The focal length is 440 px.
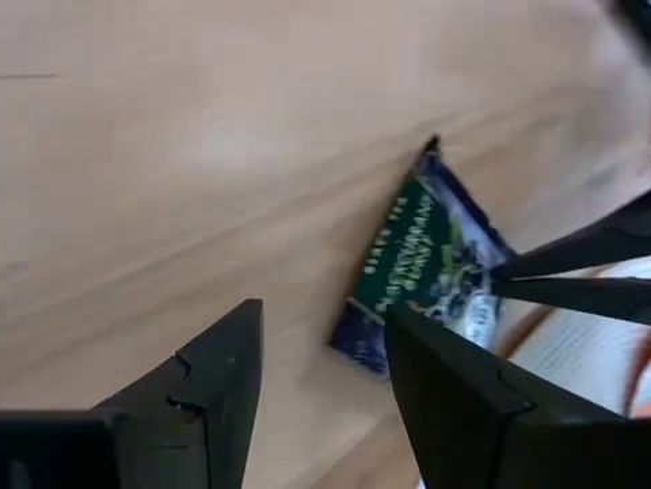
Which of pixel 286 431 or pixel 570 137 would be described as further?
pixel 570 137

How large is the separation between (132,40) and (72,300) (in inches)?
1.80

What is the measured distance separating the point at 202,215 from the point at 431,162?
0.202ft

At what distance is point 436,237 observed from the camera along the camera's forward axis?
122 mm

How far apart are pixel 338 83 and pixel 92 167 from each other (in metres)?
0.053

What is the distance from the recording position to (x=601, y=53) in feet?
0.512

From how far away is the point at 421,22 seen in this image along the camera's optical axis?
0.106 m

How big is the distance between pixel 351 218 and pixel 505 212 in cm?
6.1

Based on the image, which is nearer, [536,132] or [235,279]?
[235,279]

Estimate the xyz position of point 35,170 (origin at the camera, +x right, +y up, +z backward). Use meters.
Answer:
(-0.046, 0.012, -0.066)

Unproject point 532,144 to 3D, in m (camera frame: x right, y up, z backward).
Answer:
(0.064, 0.031, -0.142)

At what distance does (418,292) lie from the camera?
0.123 meters

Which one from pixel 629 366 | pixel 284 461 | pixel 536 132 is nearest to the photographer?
pixel 284 461

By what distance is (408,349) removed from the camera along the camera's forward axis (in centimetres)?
8.9

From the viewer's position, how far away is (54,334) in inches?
2.88

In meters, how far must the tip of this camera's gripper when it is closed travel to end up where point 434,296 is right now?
0.034

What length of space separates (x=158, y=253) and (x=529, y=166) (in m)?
0.117

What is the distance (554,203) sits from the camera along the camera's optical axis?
0.520 feet

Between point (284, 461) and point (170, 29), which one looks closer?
point (170, 29)

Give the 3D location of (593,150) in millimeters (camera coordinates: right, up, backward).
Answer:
(97, 34, -167)

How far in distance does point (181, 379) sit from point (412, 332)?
46mm

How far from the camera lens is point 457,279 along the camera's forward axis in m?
0.132

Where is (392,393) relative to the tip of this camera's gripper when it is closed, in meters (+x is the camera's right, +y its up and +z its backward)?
(0.018, -0.024, -0.023)

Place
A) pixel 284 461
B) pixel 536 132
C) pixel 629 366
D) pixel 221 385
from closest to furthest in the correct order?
pixel 221 385 < pixel 284 461 < pixel 536 132 < pixel 629 366

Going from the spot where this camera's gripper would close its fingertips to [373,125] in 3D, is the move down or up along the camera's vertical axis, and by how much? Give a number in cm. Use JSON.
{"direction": "up", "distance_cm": 4.7}

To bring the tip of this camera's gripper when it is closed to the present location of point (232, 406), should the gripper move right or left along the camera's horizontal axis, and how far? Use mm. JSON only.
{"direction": "left", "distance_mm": 17}

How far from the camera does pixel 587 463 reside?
0.047 metres
